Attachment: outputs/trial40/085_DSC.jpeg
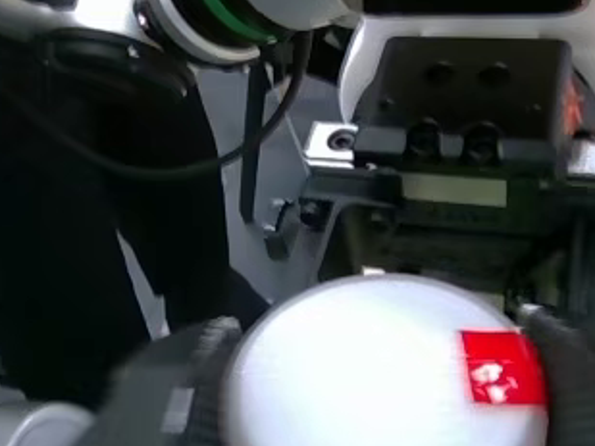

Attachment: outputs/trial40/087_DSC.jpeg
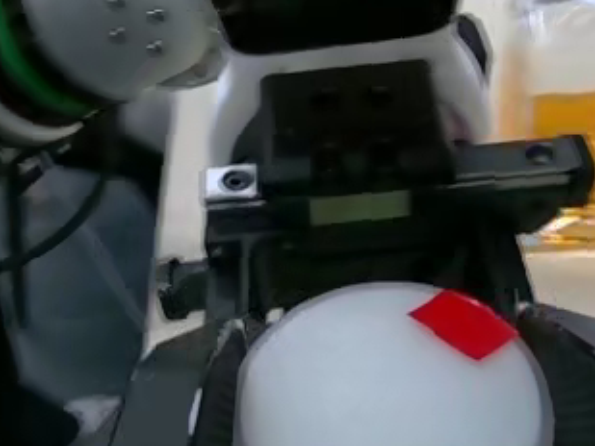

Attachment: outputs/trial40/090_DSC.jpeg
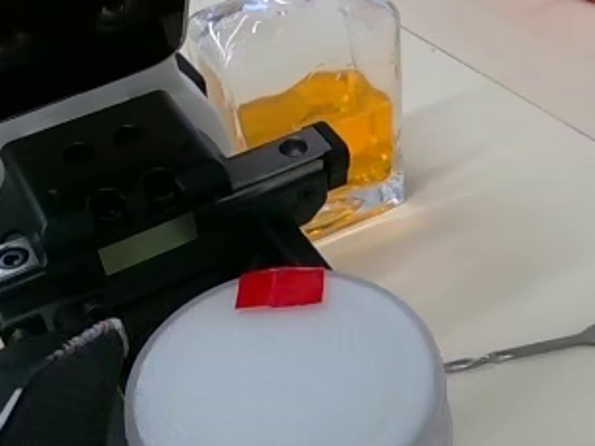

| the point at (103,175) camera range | 13.8 centimeters |
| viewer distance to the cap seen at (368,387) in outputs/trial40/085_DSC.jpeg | 8.6 centimeters |
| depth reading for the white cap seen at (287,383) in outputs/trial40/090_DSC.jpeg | 8.8 centimeters |
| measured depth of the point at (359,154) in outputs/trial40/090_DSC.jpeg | 37.9 centimeters |
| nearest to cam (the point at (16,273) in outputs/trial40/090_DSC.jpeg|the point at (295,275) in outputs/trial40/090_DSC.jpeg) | The point at (295,275) in outputs/trial40/090_DSC.jpeg |
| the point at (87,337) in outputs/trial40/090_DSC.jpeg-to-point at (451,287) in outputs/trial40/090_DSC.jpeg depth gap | 26.7 centimeters |
